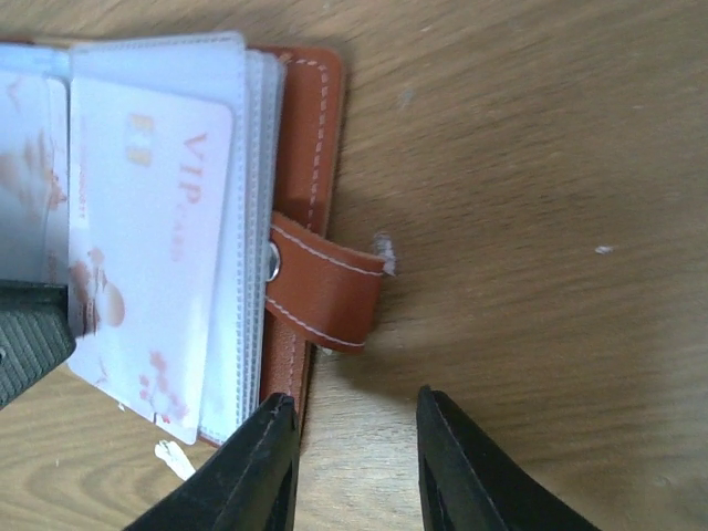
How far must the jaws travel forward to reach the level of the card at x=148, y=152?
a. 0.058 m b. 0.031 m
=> b
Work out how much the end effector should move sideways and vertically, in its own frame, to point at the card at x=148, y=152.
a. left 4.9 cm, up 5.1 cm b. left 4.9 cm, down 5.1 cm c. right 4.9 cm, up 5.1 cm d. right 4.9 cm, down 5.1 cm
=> a
